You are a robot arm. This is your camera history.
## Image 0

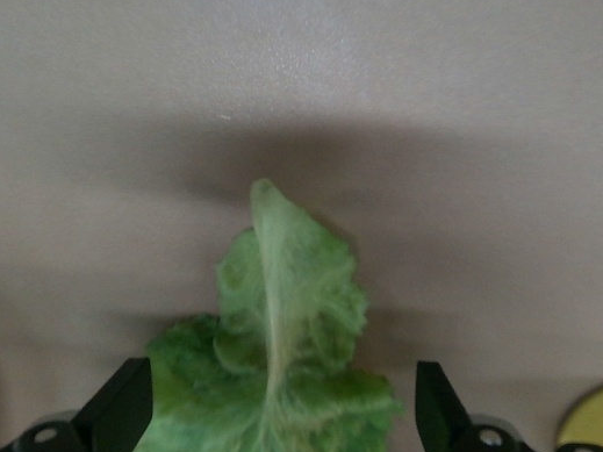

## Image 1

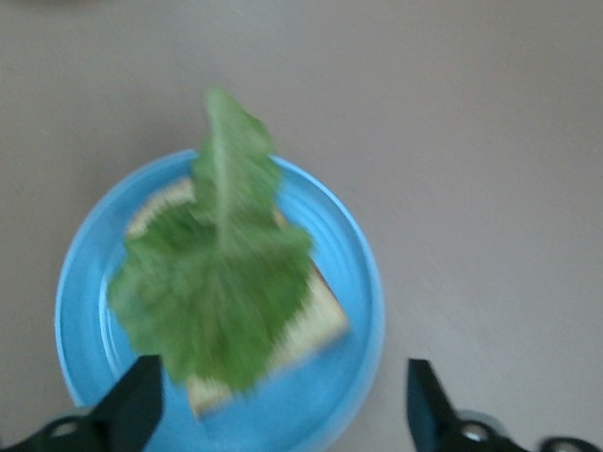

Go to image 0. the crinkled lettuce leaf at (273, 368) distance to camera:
17.8 cm
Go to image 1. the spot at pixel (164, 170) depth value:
28.8 cm
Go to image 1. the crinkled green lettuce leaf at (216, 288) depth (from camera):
26.5 cm
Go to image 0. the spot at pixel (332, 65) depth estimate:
16.4 cm
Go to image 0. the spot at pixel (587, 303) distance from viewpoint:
18.3 cm
